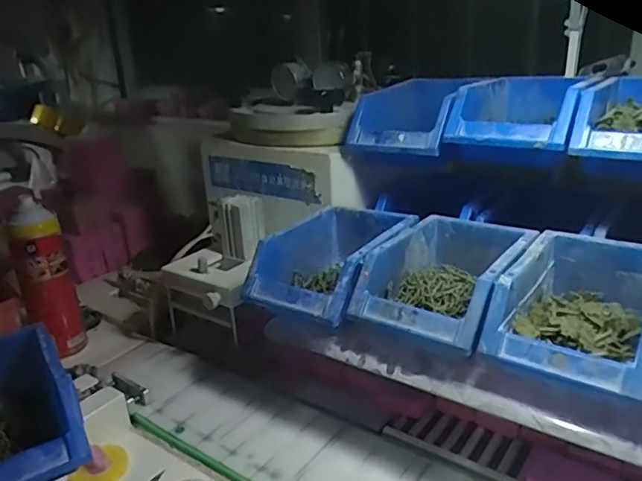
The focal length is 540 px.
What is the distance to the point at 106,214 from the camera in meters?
1.037

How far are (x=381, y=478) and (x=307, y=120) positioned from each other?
44.6cm

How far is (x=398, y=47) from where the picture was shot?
1.190 m

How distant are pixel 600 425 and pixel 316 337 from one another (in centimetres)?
25.7

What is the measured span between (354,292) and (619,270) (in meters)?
0.254

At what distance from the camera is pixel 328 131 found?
724 mm

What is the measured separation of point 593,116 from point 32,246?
0.677m

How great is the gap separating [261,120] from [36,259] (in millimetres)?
352

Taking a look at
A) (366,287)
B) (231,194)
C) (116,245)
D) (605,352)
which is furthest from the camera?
(116,245)

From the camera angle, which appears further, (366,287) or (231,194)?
(231,194)

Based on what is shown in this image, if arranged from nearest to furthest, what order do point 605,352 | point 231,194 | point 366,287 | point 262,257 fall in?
1. point 605,352
2. point 366,287
3. point 262,257
4. point 231,194

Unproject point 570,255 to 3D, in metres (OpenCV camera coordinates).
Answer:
(0.248, 0.014, 0.540)

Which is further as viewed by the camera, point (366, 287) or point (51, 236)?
point (51, 236)

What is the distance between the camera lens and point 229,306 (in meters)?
0.653

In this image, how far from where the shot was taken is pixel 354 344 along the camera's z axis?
529 millimetres

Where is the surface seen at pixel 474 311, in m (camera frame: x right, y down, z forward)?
(0.128, 0.059, 0.450)

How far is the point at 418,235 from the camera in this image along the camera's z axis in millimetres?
586

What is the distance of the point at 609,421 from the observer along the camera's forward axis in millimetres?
404

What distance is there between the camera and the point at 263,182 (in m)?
0.753

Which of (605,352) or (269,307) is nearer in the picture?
(605,352)

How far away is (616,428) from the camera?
1.304 ft

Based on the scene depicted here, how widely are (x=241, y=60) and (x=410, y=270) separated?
97.3cm

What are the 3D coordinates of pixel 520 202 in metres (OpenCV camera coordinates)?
(0.242, -0.047, 0.658)
